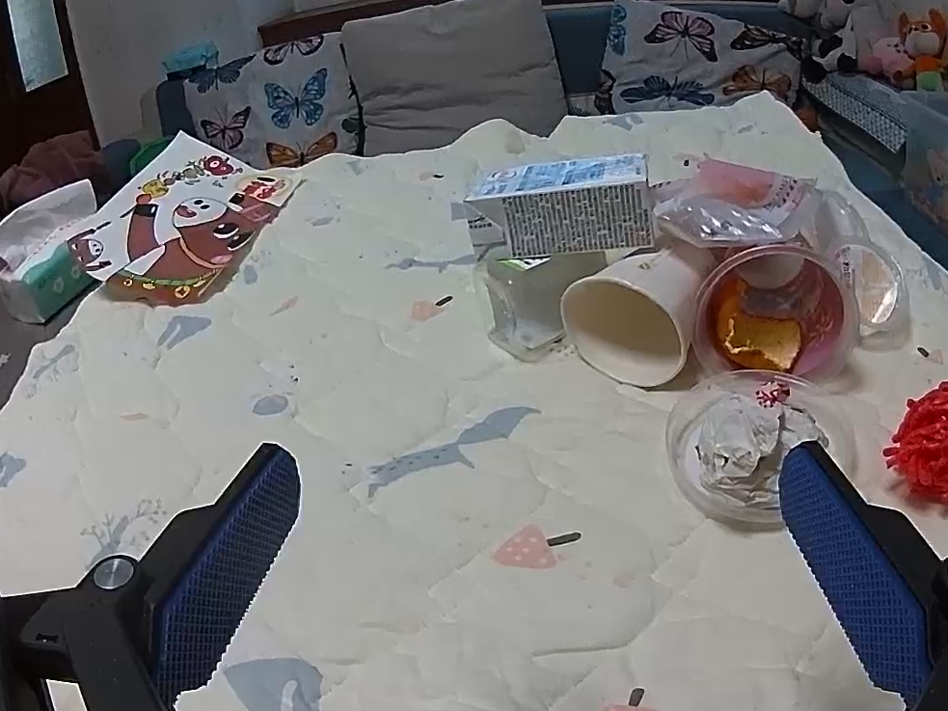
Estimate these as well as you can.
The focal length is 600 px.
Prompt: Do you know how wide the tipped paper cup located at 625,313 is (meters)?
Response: Roughly 0.074 meters.

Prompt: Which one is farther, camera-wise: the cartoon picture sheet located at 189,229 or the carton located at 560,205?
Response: The cartoon picture sheet, it's more distant.

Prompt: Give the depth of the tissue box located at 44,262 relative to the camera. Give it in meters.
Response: That's 0.454 meters.

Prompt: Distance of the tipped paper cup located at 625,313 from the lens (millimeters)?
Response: Its depth is about 319 millimeters.

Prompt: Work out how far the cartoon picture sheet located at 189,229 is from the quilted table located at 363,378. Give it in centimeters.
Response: 32.1 centimeters or so.

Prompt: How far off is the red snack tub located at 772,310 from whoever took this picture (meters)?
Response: 0.324 meters, roughly.

